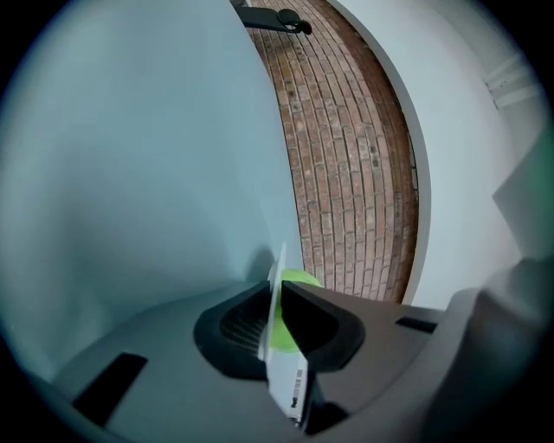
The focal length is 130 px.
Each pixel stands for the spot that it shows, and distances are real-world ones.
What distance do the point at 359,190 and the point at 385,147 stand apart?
27.0 cm

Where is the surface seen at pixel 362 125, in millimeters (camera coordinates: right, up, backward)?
(422, 469, -492)

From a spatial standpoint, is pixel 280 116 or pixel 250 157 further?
pixel 280 116

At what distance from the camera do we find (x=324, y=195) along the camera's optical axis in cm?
60.8

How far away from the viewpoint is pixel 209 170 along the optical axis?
10.9 centimetres

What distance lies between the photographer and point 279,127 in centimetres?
48.1

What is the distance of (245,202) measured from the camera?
0.168 metres

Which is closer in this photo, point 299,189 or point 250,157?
point 250,157

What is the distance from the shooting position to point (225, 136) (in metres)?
0.132

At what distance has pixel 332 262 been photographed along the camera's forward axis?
2.175 ft

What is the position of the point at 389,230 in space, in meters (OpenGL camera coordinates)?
(0.591, -0.058, -0.563)

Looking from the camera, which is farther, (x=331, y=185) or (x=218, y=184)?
(x=331, y=185)

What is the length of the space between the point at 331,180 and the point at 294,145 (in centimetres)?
24.5

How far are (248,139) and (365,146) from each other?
0.621m

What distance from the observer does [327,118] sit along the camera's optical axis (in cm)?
52.4

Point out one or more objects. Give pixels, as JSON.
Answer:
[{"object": "plate", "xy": [276, 280]}, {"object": "vegetable", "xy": [299, 279]}]

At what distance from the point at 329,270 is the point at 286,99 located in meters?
0.955

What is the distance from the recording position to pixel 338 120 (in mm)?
515
